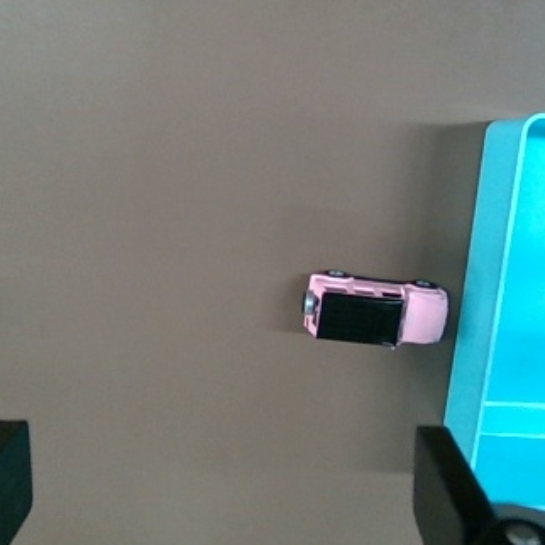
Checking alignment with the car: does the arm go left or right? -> right
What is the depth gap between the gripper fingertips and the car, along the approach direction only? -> 38.2 centimetres
